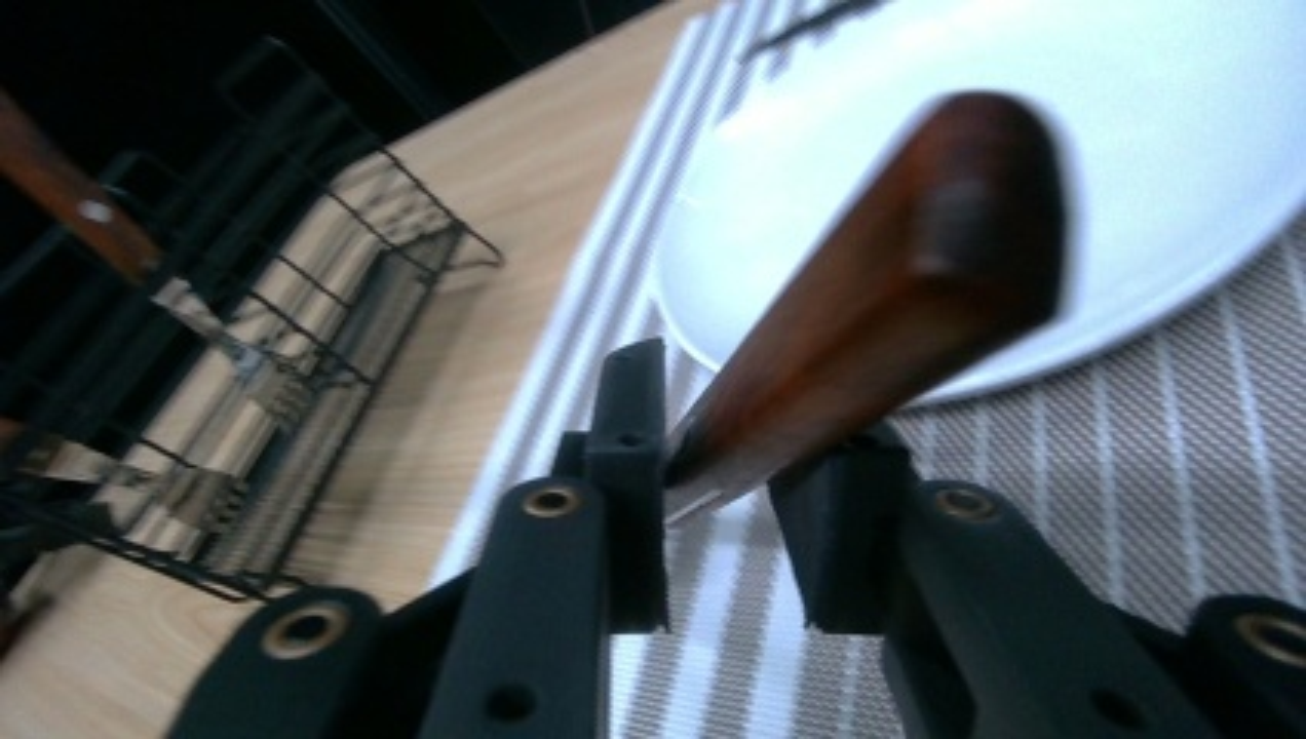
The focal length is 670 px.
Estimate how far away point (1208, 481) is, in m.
0.133
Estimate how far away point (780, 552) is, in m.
0.177
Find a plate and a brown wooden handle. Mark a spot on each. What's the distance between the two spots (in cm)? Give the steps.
Plate: pixel (1162, 84), depth ≈ 19.4 cm
Brown wooden handle: pixel (38, 167), depth ≈ 20.1 cm
Difference across the image ≈ 33.5 cm
Depth difference = 20.1 - 19.4 = 0.7 cm
Straight-line distance = √(difference across the image² + depth difference²) = √(33.5² + 0.7²) = 33.5 cm
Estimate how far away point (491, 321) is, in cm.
34.9
